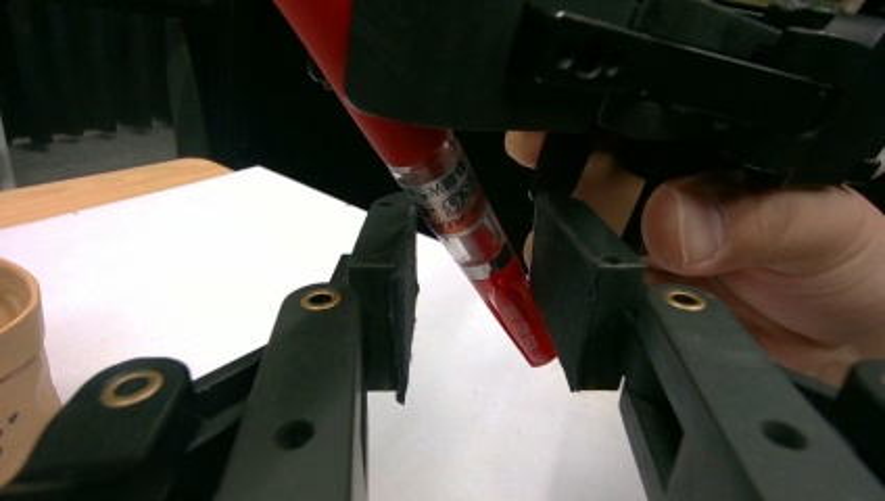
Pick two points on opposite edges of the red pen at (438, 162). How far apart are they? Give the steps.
True size ≈ 1.3 cm
Edges: (403, 187), (460, 148)
Size in the image = √((460 − 403)² + (187 − 148)²) = 69 px
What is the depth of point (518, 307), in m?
0.11
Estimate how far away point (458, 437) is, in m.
0.25
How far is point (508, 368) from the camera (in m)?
0.31
